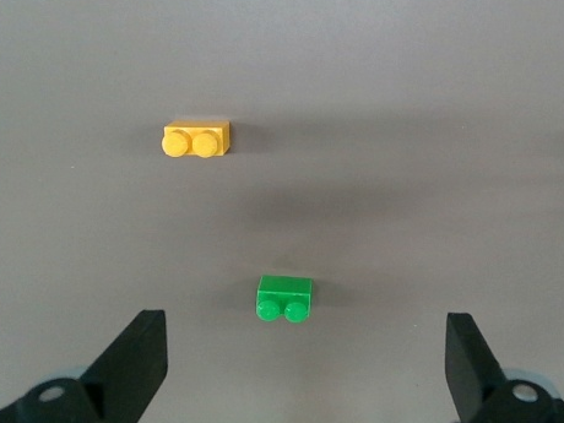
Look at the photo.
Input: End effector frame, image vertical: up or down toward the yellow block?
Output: Up
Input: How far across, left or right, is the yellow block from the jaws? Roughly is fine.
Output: 149 millimetres left
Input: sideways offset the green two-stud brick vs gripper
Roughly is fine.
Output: 57 millimetres left
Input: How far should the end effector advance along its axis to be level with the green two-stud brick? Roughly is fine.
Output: 381 millimetres
